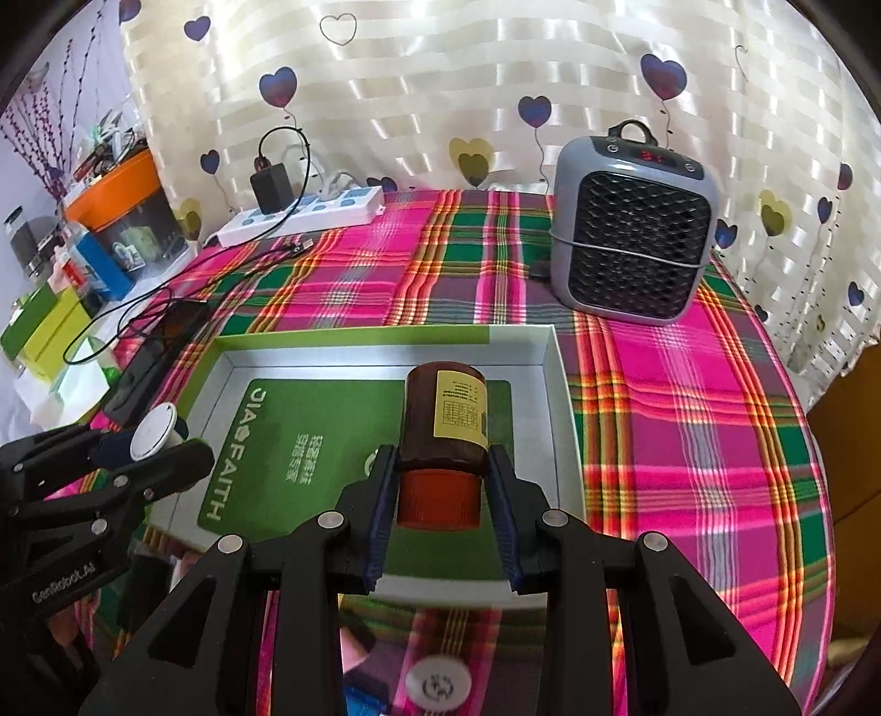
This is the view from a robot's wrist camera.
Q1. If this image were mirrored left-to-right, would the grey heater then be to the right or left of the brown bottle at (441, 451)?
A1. left

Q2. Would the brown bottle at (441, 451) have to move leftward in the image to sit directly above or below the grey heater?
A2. no

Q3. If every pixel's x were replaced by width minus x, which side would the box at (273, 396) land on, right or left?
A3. right

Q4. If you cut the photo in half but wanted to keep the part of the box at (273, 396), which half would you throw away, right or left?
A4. right

